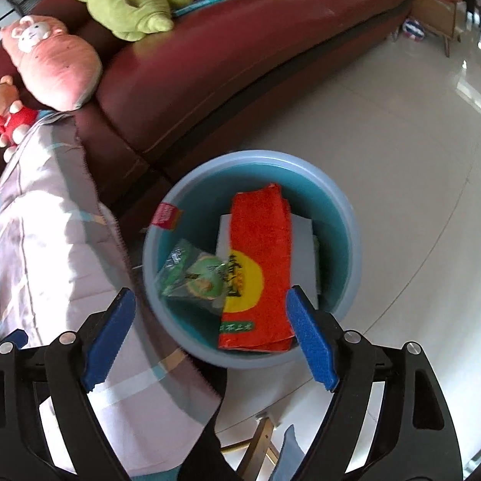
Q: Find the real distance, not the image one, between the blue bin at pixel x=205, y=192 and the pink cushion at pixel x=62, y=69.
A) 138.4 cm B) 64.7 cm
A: B)
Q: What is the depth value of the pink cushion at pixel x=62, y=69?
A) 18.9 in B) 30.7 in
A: A)
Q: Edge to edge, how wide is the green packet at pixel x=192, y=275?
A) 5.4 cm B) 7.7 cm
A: B)
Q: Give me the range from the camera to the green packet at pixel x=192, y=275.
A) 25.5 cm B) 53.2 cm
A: A)
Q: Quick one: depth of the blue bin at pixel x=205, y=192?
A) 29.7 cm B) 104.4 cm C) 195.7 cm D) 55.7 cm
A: A)
